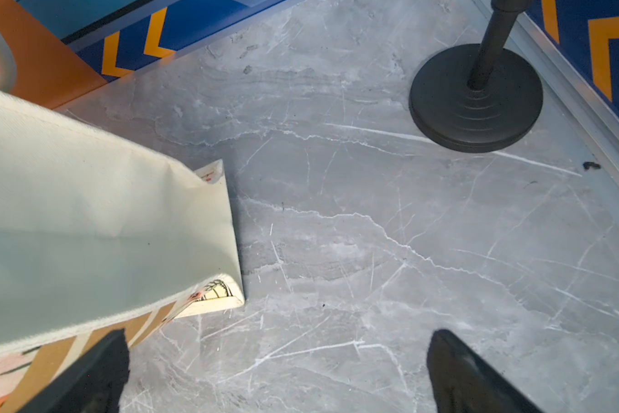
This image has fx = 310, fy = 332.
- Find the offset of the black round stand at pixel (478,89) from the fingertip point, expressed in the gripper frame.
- Estimate: 187 mm right, 24 mm up and 233 mm forward.
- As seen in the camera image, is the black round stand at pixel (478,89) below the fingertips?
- No.
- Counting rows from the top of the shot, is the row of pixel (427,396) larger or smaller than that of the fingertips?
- The row number is larger for pixel (427,396).
